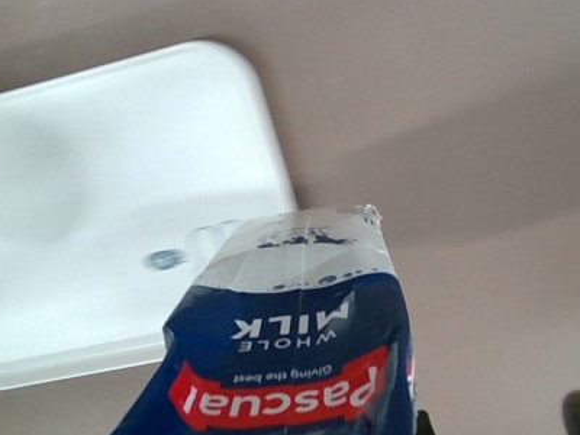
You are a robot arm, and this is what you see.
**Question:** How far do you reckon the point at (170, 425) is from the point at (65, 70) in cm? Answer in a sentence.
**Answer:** The point at (170, 425) and the point at (65, 70) sit about 28.7 cm from each other.

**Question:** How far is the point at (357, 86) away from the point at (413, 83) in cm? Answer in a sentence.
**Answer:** distance from the point at (357, 86) to the point at (413, 83) is roughly 3.5 cm

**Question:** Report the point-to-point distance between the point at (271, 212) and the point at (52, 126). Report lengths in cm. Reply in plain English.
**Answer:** Straight-line distance, the point at (271, 212) to the point at (52, 126): 14.9 cm.

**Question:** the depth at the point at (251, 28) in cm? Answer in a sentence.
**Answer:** In this image, the depth of the point at (251, 28) is roughly 33.4 cm.

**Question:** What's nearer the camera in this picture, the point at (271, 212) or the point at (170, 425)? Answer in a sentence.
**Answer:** Between the point at (271, 212) and the point at (170, 425), the one closer to the camera is the point at (170, 425).

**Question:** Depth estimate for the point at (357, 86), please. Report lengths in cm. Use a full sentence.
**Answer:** The distance from the camera to the point at (357, 86) comes out to 34.5 cm.

